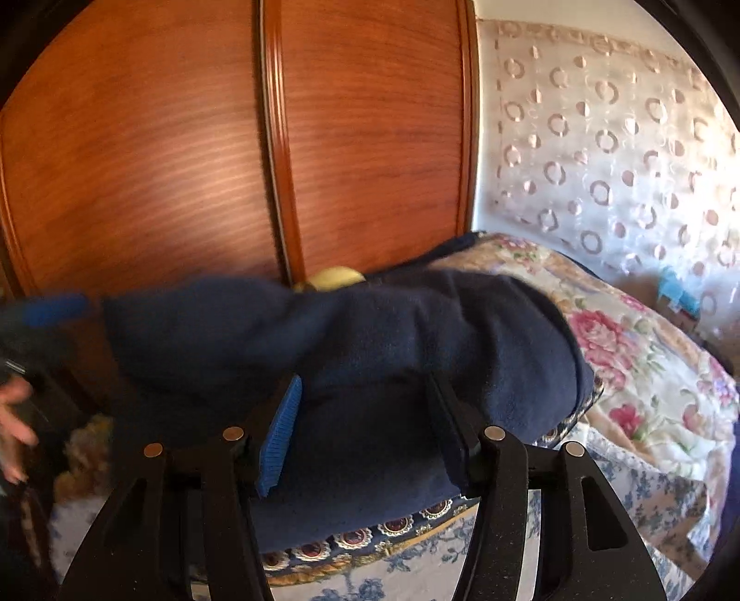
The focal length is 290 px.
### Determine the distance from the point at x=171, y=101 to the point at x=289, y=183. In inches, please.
13.8 in.

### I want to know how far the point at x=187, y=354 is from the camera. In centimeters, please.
12.6 cm.

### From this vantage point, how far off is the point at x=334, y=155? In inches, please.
24.8 in.

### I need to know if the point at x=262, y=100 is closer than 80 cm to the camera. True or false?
True.

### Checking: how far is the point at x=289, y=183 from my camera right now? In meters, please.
0.597 m.

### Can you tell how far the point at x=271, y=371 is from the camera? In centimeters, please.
13.5 cm.

